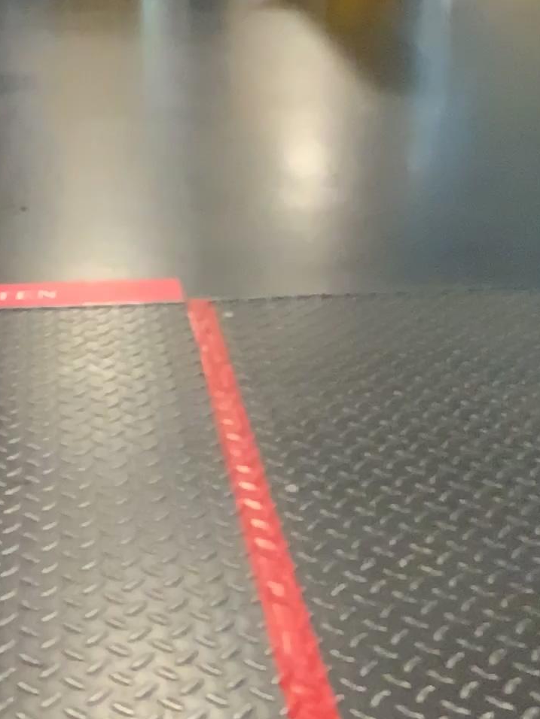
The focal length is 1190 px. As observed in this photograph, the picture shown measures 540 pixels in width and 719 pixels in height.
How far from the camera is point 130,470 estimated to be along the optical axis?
1.53m

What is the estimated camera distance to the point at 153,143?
2913 mm

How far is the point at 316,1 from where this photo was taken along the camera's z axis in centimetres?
478

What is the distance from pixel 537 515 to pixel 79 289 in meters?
0.93

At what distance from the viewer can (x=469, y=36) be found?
13.9 feet

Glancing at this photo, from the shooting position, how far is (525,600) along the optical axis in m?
1.30

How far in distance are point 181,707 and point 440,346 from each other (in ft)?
2.96

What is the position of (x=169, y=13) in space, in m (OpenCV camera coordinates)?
(-0.38, -1.33, 4.51)

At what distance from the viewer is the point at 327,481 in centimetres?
152

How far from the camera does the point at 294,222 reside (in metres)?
2.41

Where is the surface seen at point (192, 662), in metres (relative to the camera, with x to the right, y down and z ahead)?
(-0.08, 0.30, 1.20)

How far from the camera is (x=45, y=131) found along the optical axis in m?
2.99

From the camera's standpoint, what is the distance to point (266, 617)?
4.16ft

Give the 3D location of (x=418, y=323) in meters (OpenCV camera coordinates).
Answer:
(0.25, -0.06, 1.97)
